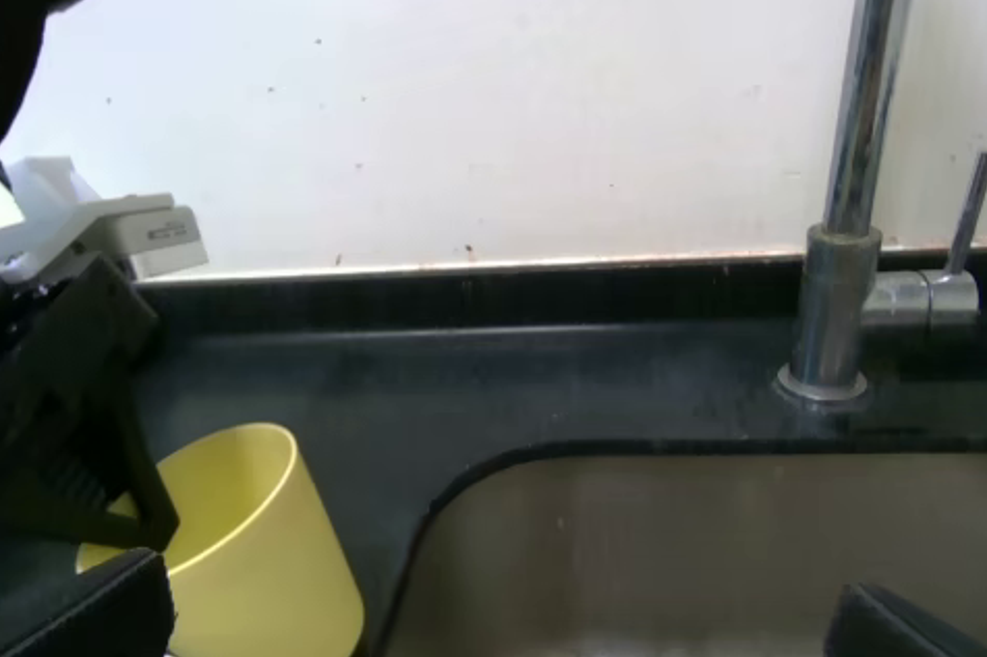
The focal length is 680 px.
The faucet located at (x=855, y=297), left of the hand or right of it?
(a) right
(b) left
a
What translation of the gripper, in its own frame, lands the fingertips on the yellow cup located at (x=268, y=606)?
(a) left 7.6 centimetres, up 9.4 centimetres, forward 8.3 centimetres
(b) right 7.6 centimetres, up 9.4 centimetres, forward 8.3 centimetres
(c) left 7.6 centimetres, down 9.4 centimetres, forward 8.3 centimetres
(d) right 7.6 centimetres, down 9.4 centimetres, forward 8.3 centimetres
c
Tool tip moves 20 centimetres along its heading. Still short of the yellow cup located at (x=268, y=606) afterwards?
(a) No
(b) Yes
a
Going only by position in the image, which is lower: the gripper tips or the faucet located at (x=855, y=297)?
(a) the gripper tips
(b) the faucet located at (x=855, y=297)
a
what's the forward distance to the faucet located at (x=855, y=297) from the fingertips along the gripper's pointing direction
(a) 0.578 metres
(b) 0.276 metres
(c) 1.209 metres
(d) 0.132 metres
b
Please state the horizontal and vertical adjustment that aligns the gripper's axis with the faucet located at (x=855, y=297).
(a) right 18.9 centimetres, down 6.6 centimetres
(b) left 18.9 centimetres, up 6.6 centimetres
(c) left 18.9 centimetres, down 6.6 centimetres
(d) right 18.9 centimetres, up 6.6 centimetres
a
